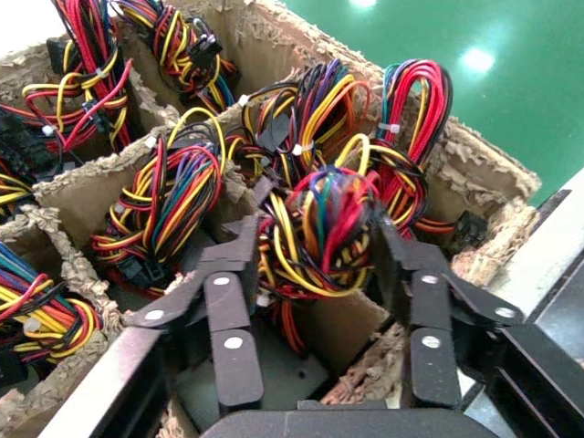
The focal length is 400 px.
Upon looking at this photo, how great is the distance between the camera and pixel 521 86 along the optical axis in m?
1.644

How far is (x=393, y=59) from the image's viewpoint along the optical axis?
5.443ft

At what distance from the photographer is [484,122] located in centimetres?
151.0

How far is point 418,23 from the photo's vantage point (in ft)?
5.952

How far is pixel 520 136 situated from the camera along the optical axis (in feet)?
4.882

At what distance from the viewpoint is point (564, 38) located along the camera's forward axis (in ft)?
6.105

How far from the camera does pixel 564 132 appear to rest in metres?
1.522

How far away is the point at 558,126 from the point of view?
1.535 metres

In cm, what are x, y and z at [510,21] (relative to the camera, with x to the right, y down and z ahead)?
(103.8, -93.9, 189.4)

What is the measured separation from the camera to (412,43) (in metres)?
1.733

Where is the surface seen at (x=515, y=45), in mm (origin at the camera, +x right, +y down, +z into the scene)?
(1004, -783, 1795)
